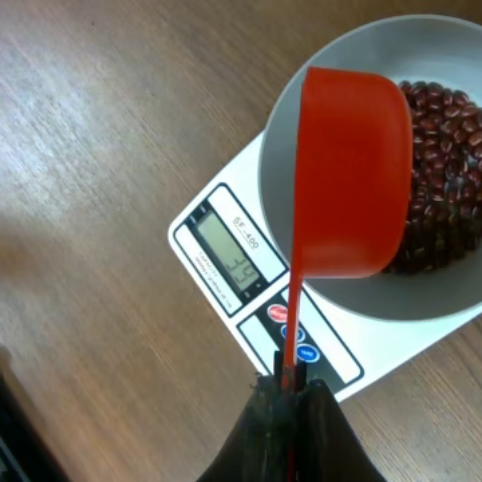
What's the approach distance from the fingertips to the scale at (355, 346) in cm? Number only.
12.8
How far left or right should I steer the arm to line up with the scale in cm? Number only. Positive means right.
+3.1
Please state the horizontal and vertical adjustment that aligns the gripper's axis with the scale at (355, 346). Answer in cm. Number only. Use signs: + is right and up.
(+3.1, -8.6)
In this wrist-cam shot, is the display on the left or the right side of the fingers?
left
